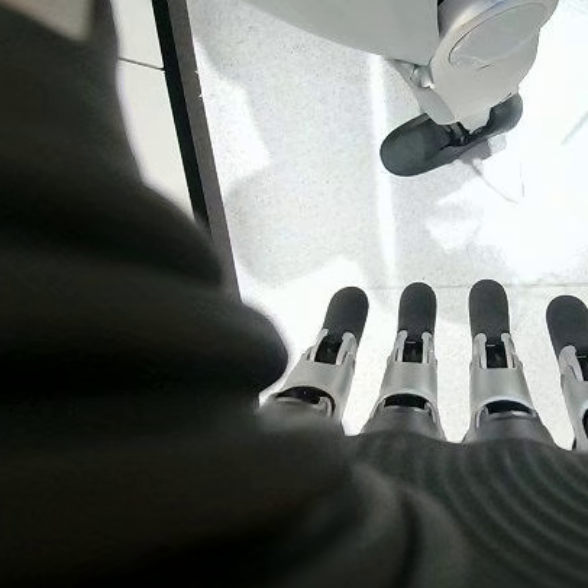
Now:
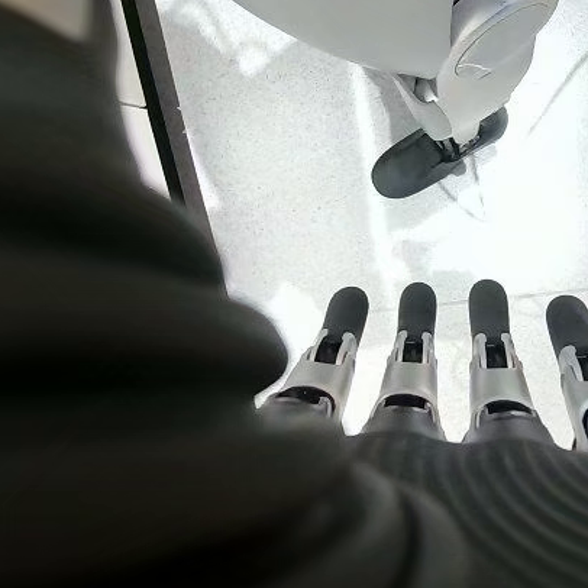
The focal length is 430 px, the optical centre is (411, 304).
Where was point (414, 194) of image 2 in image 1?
[422, 175]
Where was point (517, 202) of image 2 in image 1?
[524, 190]
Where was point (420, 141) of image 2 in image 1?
[429, 122]
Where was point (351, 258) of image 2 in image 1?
[355, 234]
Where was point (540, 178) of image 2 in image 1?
[549, 169]
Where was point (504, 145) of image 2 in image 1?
[516, 132]
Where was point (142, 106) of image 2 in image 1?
[160, 68]
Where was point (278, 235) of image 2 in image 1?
[286, 206]
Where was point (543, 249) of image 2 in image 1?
[546, 241]
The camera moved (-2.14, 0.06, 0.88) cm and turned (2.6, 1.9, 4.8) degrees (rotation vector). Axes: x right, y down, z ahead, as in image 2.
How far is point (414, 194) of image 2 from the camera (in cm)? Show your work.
Same point in image 1: (422, 175)
Lens distortion: small
Corrected for the turn = (422, 175) rotated by (-2.6, -1.9, -4.8) degrees = (398, 196)
Parallax in x = 398 - 414 = -16 px
Pixels from centre = 398 - 411 = -13 px
Depth = (focal length × move right - pixels from centre × move ahead) / parallax = (430 × (-2.14) - (-13) × 0.88) / (-16) = (-920.2 - (-11.44)) / (-16) = -908.76 / (-16) = 56.8 cm
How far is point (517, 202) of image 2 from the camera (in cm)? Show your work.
Same point in image 1: (524, 190)
Lens distortion: small
Corrected for the turn = (524, 190) rotated by (-2.6, -1.9, -4.8) degrees = (499, 203)
Parallax in x = 499 - 517 = -18 px
Pixels from centre = 499 - 411 = 88 px
Depth = (focal length × move right - pixels from centre × move ahead) / parallax = (430 × (-2.14) - 88 × 0.88) / (-18) = (-920.2 - 77.44) / (-18) = -997.64 / (-18) = 55.4 cm
